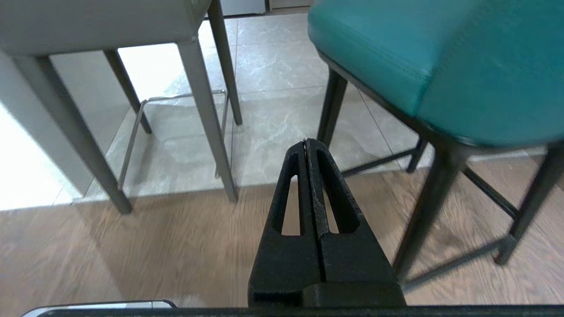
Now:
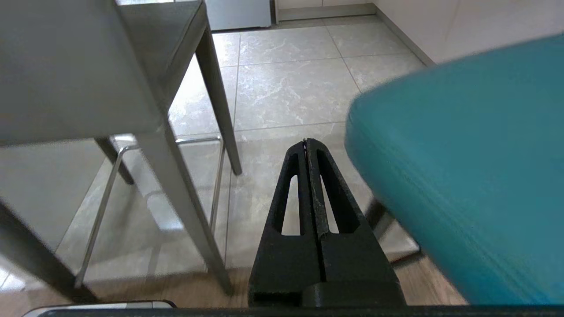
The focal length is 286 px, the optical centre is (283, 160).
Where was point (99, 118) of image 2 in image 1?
[158, 27]
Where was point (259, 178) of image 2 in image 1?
[257, 127]
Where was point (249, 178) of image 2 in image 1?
[248, 127]
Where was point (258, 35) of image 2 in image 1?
[254, 21]
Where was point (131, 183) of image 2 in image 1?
[149, 132]
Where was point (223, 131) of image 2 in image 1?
[228, 85]
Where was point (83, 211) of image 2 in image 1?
[112, 152]
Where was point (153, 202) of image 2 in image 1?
[169, 145]
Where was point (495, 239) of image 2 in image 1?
[362, 36]
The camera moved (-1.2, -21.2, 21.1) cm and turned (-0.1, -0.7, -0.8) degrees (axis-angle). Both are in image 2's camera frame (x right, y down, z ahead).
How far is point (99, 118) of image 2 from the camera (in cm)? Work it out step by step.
Match in image 1: (158, 27)
Lens distortion: small
With the camera's turn undone = (158, 27) rotated by (0.1, 0.7, 0.8) degrees = (164, 25)
Parallax in y = 25 - 118 = -93 px
Pixels from centre = 25 - 160 = -135 px
Depth = (focal length * move down - pixels from centre * move ahead) / parallax = (286 * (-21.2) - (-135) * 21.1) / (-93) = (-6063.2 - (-2848.5)) / (-93) = -3214.7 / (-93) = 34.6 cm
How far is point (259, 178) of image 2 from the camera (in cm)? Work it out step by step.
Match in image 1: (257, 127)
Lens distortion: small
With the camera's turn undone = (257, 127) rotated by (0.1, 0.7, 0.8) degrees = (261, 126)
Parallax in y = 126 - 178 = -52 px
Pixels from centre = 126 - 160 = -34 px
Depth = (focal length * move down - pixels from centre * move ahead) / parallax = (286 * (-21.2) - (-34) * 21.1) / (-52) = (-6063.2 - (-717.4)) / (-52) = -5345.8 / (-52) = 102.8 cm
